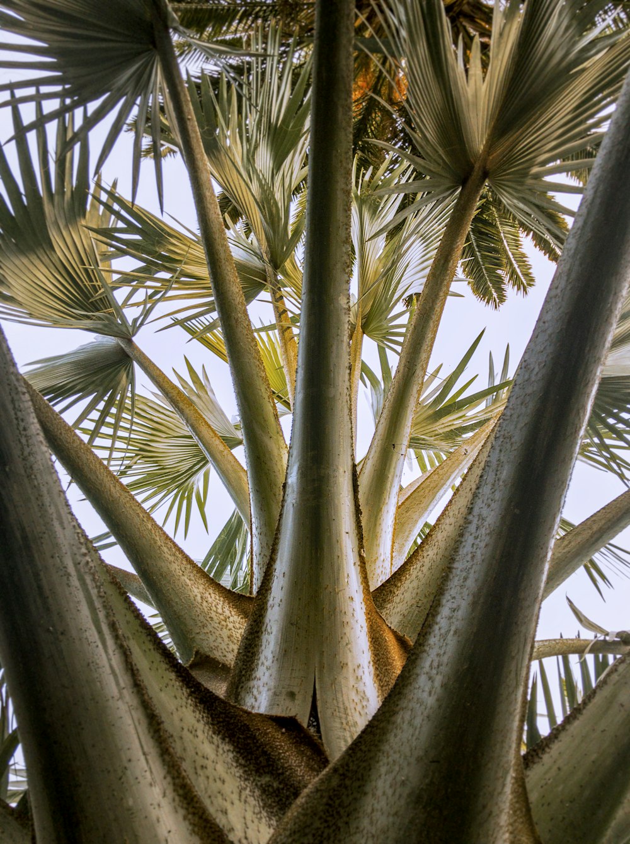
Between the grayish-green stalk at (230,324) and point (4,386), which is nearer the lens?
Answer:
point (4,386)
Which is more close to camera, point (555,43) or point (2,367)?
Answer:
point (2,367)
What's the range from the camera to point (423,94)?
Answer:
2.60 m
